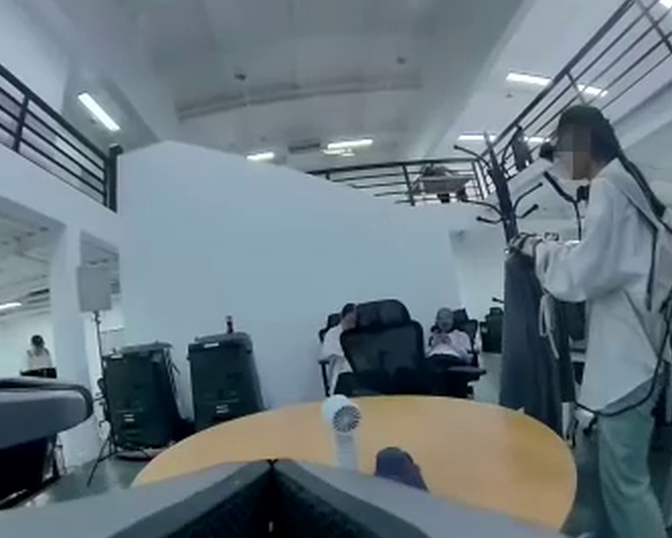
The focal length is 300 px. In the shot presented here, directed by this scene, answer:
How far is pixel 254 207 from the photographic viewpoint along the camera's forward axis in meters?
3.09

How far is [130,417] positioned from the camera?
76.77 inches

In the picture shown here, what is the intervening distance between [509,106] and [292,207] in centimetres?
527.8

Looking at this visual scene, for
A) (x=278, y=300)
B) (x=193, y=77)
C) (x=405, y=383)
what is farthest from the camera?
(x=193, y=77)

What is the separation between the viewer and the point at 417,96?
5739 millimetres

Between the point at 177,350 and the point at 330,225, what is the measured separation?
201.5 centimetres

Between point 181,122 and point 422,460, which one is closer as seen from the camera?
point 422,460

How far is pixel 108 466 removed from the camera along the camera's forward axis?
69.33 inches

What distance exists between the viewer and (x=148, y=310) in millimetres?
2692

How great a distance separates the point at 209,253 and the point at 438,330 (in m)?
2.35

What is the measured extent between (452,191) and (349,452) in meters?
5.50

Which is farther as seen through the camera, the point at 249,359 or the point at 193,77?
the point at 193,77

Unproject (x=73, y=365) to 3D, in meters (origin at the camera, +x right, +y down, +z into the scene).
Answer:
(-2.117, 0.739, 1.833)

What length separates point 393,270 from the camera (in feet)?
10.40

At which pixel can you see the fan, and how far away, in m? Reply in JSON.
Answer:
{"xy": [339, 419], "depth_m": 0.457}

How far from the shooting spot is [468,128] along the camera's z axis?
6213mm

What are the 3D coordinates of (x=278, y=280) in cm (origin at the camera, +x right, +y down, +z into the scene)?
(-56.2, 10.4, 295.4)

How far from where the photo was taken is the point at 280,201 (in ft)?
10.31
